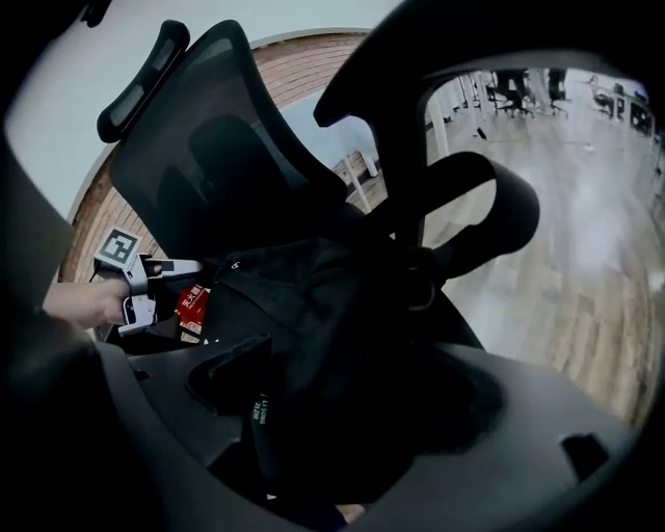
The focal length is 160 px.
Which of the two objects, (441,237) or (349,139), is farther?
(441,237)

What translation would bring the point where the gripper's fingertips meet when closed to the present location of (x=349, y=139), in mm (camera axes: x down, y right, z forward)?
(-566, 67, 451)

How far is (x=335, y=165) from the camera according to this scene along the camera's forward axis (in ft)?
1.92

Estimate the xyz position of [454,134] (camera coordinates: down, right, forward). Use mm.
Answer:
(-1360, 1268, 1141)

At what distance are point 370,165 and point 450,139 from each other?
0.90 metres

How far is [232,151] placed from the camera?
0.763 ft

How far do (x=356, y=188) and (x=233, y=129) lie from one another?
73.5 cm

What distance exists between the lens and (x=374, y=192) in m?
1.19

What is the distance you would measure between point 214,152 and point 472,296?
3.181 feet

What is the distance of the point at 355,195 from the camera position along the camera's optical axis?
1313 mm

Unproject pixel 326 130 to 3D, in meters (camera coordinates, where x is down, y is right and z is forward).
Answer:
(-0.511, -0.033, 0.502)

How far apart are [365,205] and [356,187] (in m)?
0.14

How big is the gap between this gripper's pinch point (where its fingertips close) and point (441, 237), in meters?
0.80

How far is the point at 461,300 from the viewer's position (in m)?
0.56

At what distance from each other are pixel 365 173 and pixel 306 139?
1.10 meters

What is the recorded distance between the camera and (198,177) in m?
0.24

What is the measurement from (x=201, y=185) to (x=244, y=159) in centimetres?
11.5

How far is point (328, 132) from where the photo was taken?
0.51 metres

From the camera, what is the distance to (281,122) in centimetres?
21.1

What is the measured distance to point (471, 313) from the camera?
20.45 inches

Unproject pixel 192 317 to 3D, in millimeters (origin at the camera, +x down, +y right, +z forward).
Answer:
(355, -914, 769)
